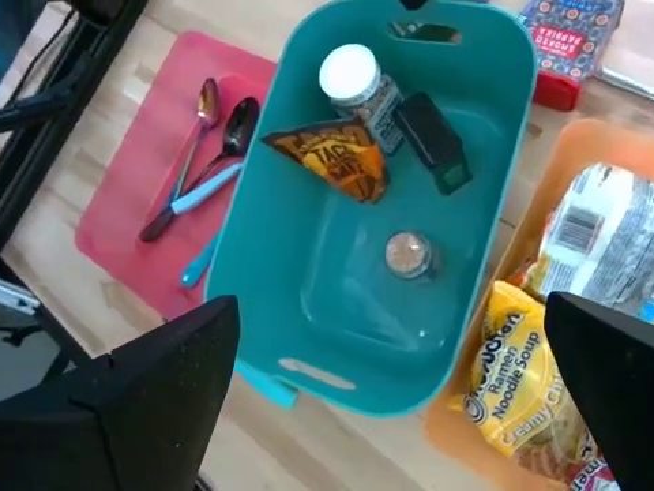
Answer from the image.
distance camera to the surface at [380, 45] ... 363 millimeters
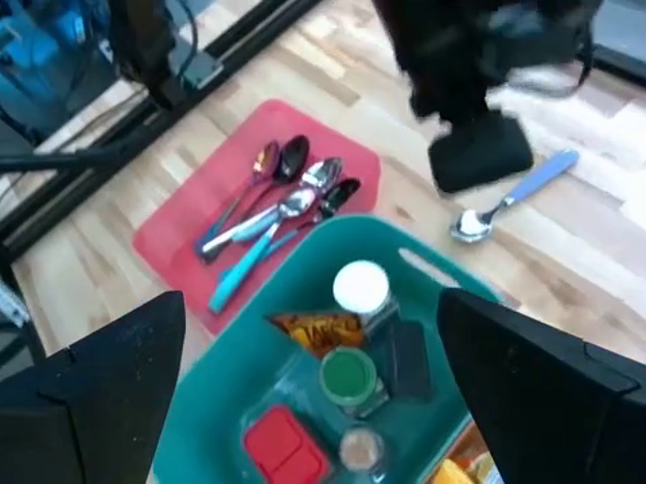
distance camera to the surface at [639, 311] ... 414 millimeters
